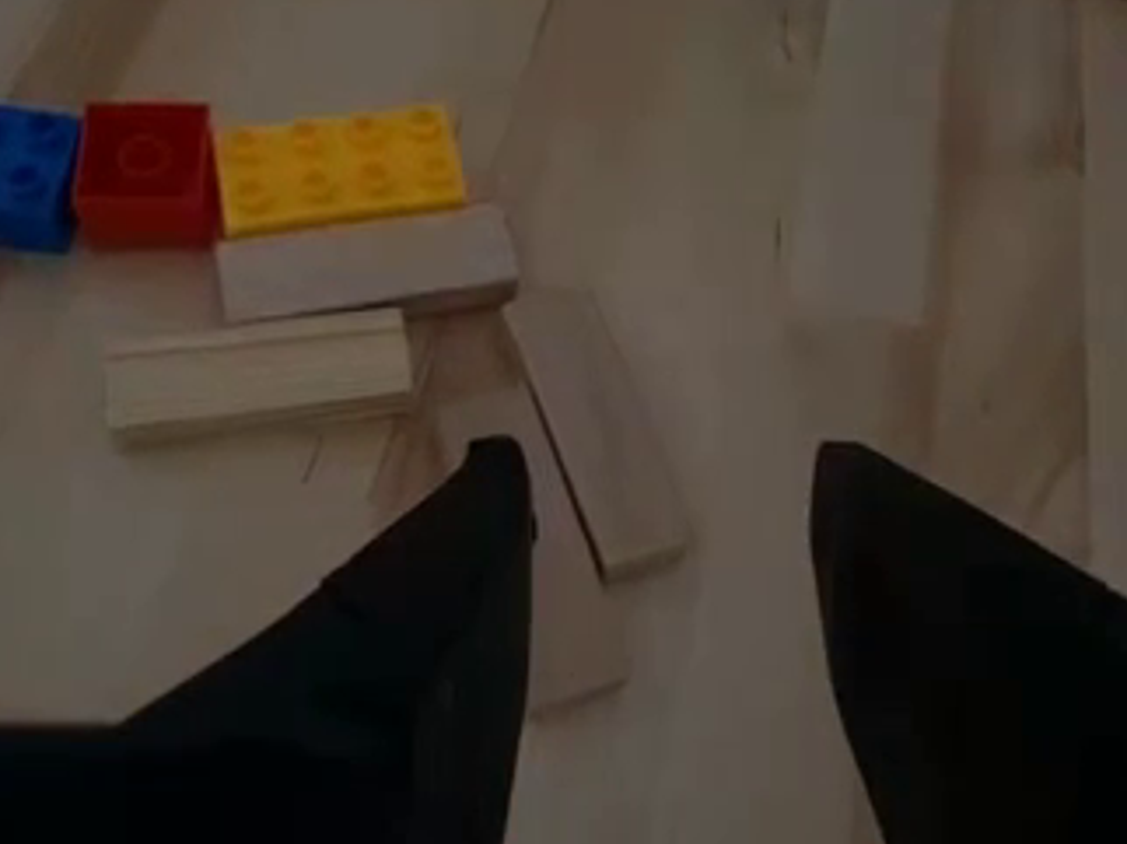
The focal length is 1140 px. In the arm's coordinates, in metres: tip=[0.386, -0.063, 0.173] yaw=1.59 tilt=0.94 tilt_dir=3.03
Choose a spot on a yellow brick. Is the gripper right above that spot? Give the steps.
Yellow brick: pixel (313, 173)
Going straight down, the gripper lands at: (493, 815)
Error right in the image ≈ -0.059 m
Error up in the image ≈ 0.150 m
Image right, in the arm's axes = (cos(yaw), sin(yaw)) = (cos(1.59), sin(1.59)) = (-0.019, 1.000)
Image up, in the arm's axes = (-sin(yaw), cos(yaw)) = (-1.000, -0.019)
Move = error right × image right + error up × image up = -0.059 × (-0.019, 1.000) + 0.150 × (-1.000, -0.019) = (-0.149, -0.062) m
Target = tip + move = (0.386, -0.063) + (-0.149, -0.062) = (0.237, -0.125) m
Length of the move = √((-0.149)² + (-0.062)²) = 0.161 m
Lined up (within 0.02 m)? 0.161 ≥ 0.02, so no
